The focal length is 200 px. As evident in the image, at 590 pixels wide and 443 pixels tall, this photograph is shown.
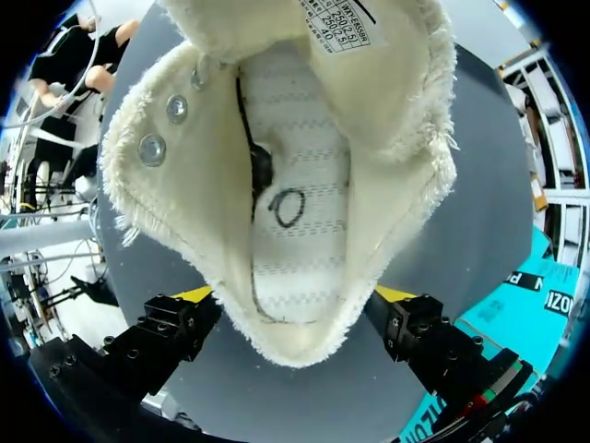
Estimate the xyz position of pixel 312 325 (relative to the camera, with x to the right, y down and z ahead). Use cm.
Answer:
(1.2, 7.7, 12.7)

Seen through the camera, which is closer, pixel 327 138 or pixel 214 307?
pixel 214 307

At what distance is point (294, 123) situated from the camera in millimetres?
125

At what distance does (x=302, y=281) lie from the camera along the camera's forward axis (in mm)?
126

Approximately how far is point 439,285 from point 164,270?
25.0 centimetres

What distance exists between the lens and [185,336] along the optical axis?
62 millimetres

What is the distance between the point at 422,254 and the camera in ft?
0.46

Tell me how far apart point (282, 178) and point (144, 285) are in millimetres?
159

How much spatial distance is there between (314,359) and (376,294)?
54 millimetres

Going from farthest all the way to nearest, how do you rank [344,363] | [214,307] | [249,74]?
[344,363], [249,74], [214,307]

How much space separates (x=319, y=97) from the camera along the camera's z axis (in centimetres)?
12.4

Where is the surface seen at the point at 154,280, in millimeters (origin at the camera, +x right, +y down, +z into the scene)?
(-124, 54, 133)

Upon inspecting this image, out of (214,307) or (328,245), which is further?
(328,245)

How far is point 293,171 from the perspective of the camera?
4.87 inches

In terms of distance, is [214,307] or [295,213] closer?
[214,307]

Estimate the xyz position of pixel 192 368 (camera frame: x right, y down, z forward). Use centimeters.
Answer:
(-11.0, 16.0, 14.0)

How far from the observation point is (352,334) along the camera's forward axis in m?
0.14

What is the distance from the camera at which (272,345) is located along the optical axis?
10.1cm

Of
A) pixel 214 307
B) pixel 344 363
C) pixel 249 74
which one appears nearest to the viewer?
pixel 214 307

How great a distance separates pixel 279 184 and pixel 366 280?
7.8cm

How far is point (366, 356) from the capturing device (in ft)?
0.47

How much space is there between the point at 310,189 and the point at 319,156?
2.3cm

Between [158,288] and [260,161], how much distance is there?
0.14 m
